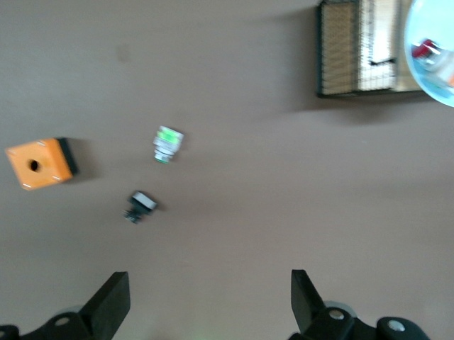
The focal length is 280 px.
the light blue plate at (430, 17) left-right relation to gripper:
right
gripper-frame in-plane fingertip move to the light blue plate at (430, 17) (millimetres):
right: 252; up: 234
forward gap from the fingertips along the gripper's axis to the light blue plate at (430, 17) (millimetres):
186
